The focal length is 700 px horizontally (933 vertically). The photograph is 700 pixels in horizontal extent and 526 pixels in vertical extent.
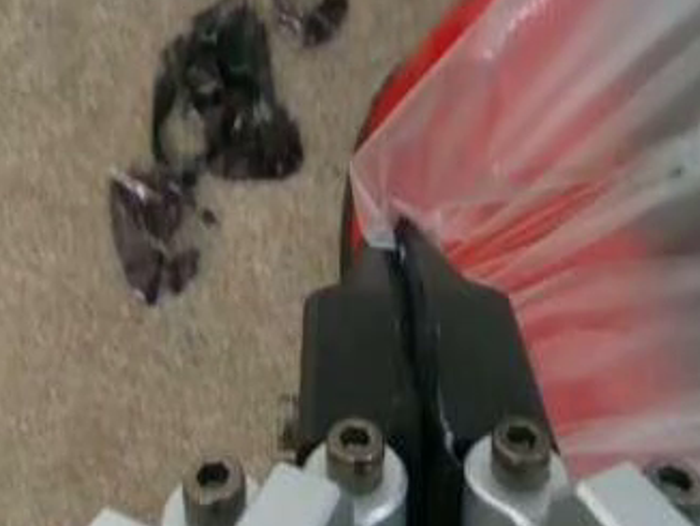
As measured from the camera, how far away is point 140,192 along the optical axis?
415 millimetres

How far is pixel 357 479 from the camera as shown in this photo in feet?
0.294

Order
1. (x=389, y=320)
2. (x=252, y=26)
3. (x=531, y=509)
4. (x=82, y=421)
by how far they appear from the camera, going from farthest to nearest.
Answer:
(x=252, y=26) → (x=82, y=421) → (x=389, y=320) → (x=531, y=509)

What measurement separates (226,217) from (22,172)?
11.8 cm

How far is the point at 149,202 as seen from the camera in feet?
1.363

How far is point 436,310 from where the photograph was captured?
0.118 metres

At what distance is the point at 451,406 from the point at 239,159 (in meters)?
0.356

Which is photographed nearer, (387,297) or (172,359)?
(387,297)

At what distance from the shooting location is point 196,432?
1.298ft

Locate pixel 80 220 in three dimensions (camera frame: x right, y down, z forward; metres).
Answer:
(-0.155, -0.018, 0.400)

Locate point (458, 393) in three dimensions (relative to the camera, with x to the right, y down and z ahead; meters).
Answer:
(0.016, 0.014, 0.103)

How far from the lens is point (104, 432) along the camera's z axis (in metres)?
0.380

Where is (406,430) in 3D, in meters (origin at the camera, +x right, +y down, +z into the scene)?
(0.008, 0.018, 0.099)

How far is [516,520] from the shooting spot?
0.087 meters

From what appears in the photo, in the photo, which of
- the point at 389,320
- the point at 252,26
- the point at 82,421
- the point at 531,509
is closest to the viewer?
the point at 531,509

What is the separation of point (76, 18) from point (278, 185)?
0.474ft

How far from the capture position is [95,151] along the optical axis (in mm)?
411

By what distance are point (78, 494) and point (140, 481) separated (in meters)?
0.032

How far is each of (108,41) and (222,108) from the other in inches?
2.96

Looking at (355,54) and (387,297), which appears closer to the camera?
(387,297)

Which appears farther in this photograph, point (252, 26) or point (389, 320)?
point (252, 26)

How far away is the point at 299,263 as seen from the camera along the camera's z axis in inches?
17.42

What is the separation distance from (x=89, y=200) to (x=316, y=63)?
0.537ft
